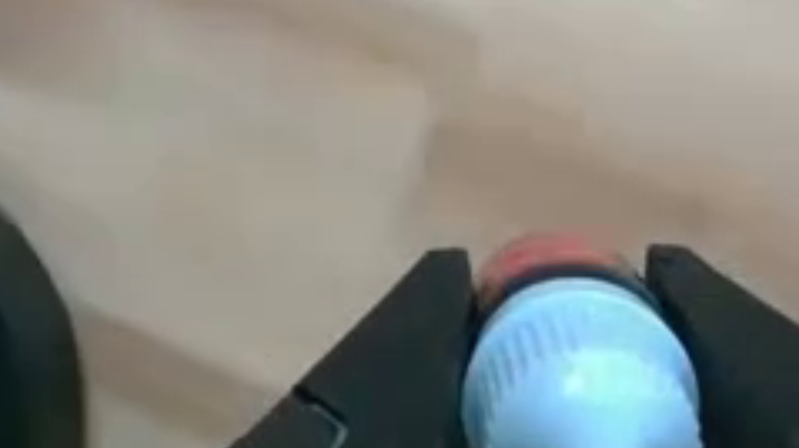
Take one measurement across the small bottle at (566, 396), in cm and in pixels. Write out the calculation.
True size ≈ 1.7 cm
Opposite edges: (463, 396), (697, 396)
Size in pixels = 697 - 463 = 234 px
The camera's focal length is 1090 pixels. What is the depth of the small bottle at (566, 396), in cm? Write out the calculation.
Distance from the camera = focal length × true size / size in pixels = 1090 × 1.7 / 234 = 7.9 cm
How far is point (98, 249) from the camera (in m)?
0.277
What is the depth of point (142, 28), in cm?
28.3
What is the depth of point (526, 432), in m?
0.073
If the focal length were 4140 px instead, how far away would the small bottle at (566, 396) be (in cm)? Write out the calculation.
Distance from the camera = focal length × true size / size in pixels = 4140 × 1.7 / 234 = 30.1 cm
